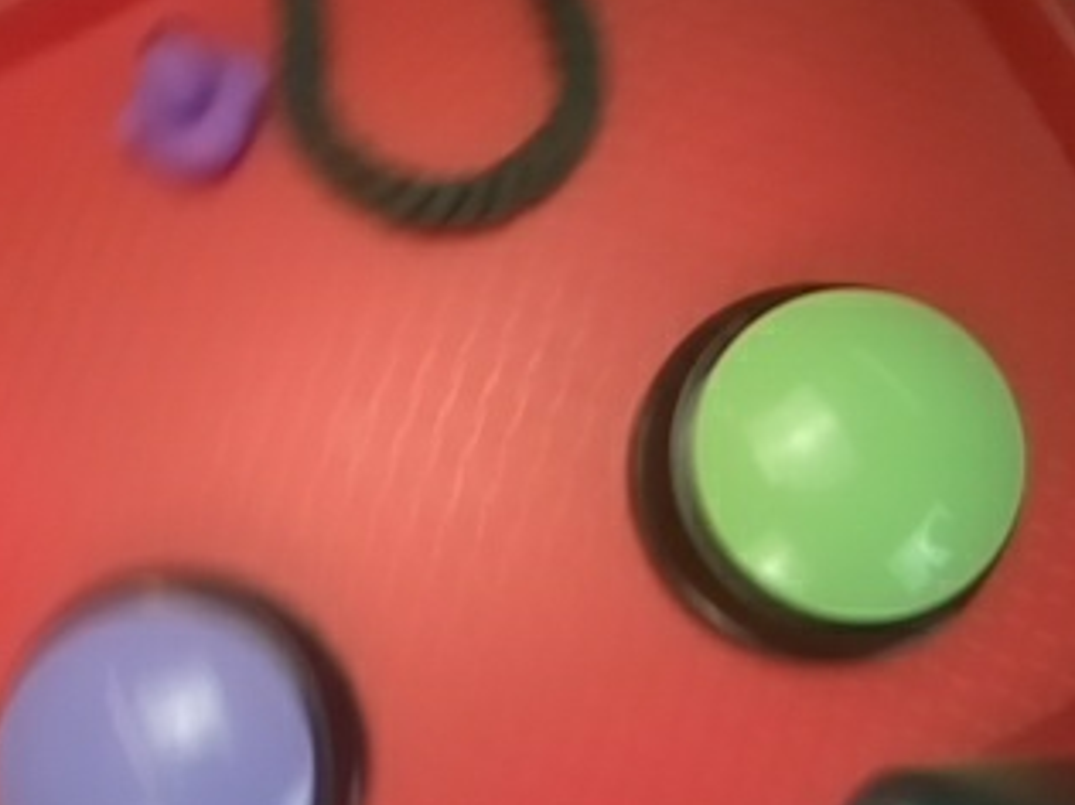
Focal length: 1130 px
the duck width, estimated	3.1 centimeters.
camera-to-duck distance	28.2 centimeters.
